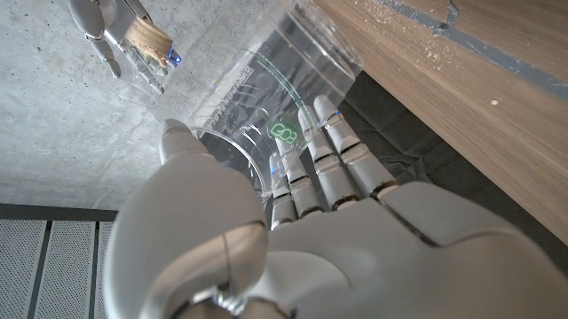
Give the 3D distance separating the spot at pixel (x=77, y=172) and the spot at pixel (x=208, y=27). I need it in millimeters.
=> About 986 millimeters, straight-line.
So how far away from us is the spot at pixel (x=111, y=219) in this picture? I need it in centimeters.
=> About 129.6 centimeters from the camera.
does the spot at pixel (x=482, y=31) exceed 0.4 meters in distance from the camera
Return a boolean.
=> False
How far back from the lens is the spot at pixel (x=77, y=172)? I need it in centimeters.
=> Approximately 105.1 centimeters.
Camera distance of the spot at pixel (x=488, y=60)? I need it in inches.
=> Somewhere near 8.1 inches.
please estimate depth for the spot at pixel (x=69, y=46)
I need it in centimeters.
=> That's 70.0 centimeters.
